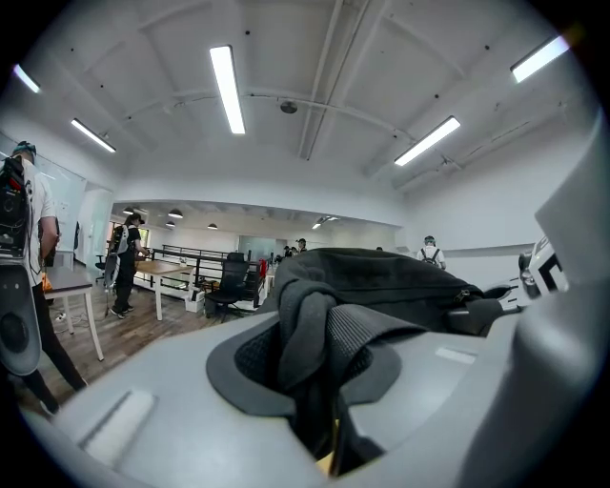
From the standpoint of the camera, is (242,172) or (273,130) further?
(242,172)

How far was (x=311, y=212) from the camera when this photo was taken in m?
3.129

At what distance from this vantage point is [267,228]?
5317mm

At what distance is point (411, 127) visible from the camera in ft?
6.033

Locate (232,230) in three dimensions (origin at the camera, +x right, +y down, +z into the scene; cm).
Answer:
(-261.8, -45.4, 503.3)

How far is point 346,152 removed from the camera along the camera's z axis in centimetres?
295.3

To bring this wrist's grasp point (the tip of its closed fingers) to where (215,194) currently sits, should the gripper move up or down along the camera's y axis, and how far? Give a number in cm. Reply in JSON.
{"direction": "up", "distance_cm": 109.2}

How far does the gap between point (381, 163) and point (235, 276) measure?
13.095ft

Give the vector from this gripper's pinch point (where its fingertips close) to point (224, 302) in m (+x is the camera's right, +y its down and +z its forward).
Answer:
(-1.232, 0.898, 1.892)

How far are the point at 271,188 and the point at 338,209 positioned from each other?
1.614 m

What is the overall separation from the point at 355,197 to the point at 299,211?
1.483 m

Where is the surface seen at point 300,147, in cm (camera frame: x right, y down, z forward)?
(-3.5, -207.6, 279.4)

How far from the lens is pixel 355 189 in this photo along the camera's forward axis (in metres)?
3.396

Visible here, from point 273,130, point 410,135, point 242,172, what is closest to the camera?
point 410,135

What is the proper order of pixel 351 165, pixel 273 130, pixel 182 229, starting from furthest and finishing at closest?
pixel 182 229
pixel 351 165
pixel 273 130

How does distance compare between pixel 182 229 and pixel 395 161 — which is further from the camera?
pixel 182 229

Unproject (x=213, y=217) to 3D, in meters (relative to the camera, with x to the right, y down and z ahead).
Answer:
(-3.373, -0.940, 4.949)

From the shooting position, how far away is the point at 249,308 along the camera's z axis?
267.8 centimetres

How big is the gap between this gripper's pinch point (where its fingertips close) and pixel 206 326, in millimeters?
2584

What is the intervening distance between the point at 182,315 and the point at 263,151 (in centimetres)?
381.9

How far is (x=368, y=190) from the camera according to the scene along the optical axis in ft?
11.342

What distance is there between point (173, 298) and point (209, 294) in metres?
1.312

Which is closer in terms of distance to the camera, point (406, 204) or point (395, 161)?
point (395, 161)

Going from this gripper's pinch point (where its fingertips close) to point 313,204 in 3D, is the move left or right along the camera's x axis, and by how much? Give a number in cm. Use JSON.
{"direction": "right", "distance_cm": 23.4}

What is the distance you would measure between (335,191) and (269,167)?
166.8 cm

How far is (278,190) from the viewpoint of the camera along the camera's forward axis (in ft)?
10.003

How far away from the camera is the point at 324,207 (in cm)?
319.3
